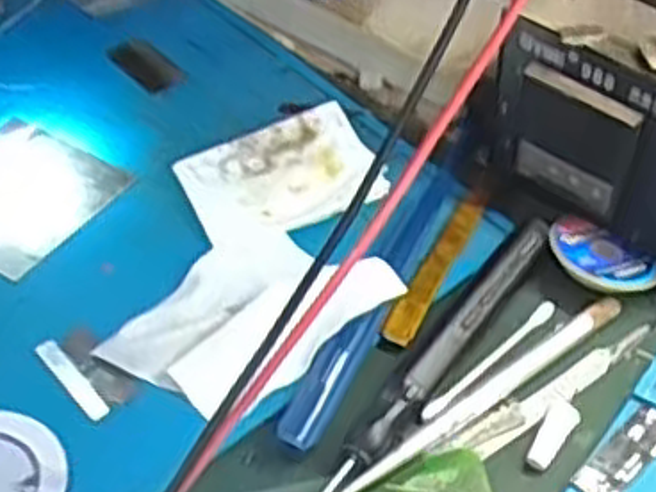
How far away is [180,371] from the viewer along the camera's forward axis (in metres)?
0.38

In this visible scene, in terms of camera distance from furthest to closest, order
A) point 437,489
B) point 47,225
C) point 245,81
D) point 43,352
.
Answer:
point 245,81 → point 47,225 → point 43,352 → point 437,489

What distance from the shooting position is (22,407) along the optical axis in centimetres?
37.4

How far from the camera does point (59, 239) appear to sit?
42.4 centimetres

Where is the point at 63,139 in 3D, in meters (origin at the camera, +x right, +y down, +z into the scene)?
(-0.106, -0.043, 0.457)

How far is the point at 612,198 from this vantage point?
385 millimetres

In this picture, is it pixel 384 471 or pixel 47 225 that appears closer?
pixel 384 471

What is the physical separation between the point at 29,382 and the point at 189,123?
0.455 feet

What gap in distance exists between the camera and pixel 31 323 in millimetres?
393

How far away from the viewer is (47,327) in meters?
0.39

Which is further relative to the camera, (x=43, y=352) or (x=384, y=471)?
(x=43, y=352)

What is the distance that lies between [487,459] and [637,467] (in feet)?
0.16

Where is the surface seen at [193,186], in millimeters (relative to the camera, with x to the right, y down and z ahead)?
(-52, -23, 432)

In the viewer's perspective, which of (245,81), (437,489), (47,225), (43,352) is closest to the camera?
(437,489)

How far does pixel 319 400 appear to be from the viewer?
36.0cm

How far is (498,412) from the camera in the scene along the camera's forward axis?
36.1 cm

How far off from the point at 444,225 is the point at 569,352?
0.07 metres

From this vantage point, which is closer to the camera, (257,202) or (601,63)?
(601,63)

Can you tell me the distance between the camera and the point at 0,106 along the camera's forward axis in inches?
18.58

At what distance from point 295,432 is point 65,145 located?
17.3cm

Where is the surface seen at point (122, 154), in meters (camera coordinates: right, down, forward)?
(-0.083, -0.037, 0.454)

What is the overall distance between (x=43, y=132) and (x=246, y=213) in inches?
3.89

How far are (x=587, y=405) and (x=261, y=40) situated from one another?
0.785ft
